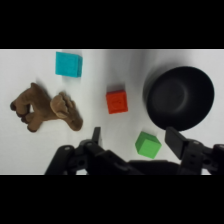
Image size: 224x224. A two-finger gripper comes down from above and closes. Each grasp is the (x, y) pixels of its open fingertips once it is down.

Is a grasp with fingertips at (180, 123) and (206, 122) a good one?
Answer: No

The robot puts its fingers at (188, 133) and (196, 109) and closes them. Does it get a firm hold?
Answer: No

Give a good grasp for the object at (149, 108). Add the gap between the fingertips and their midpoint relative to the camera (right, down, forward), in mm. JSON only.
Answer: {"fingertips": [[174, 133], [179, 109]], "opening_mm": 83, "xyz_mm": [205, 26, 383]}

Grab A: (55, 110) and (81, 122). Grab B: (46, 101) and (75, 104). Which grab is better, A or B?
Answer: B

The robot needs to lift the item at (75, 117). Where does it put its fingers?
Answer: [[51, 113], [74, 101]]

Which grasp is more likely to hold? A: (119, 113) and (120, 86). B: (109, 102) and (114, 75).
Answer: A

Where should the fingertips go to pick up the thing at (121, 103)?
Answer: [[104, 103], [129, 98]]

